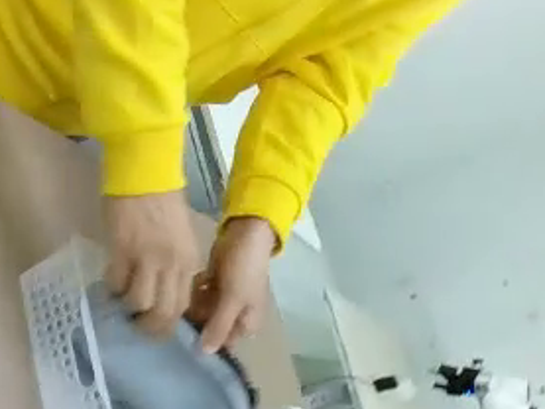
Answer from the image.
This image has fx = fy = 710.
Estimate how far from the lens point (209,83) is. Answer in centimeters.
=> 80.0 cm.
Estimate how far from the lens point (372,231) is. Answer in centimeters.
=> 403.6 cm.
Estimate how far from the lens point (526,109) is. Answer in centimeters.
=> 367.3 cm.
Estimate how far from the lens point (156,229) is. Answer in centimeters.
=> 58.5 cm.
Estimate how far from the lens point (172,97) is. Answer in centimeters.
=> 58.4 cm.
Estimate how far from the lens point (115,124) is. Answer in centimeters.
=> 57.3 cm.
